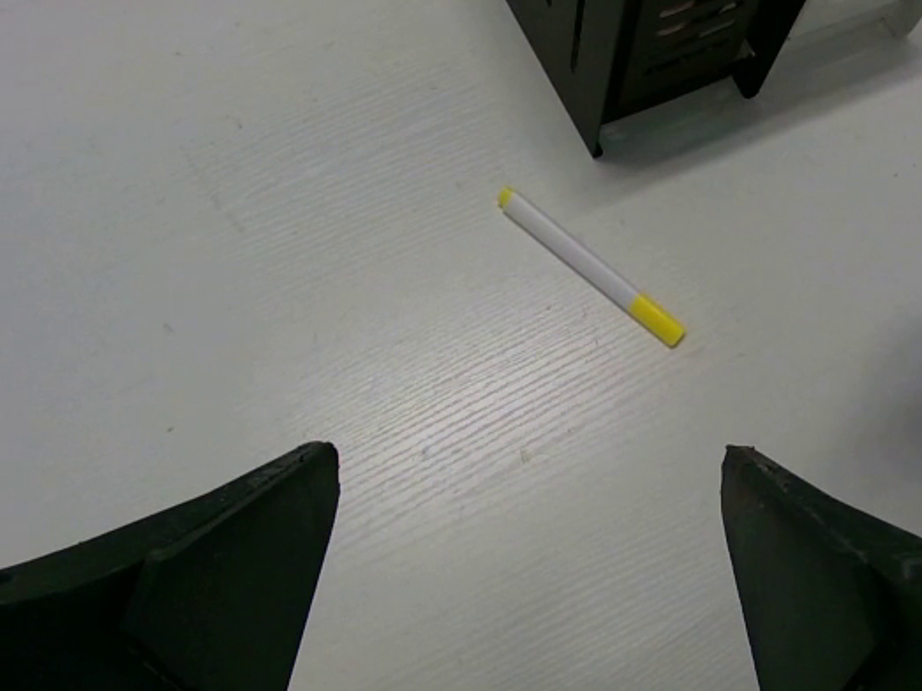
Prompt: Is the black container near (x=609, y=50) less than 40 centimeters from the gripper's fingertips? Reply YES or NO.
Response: YES

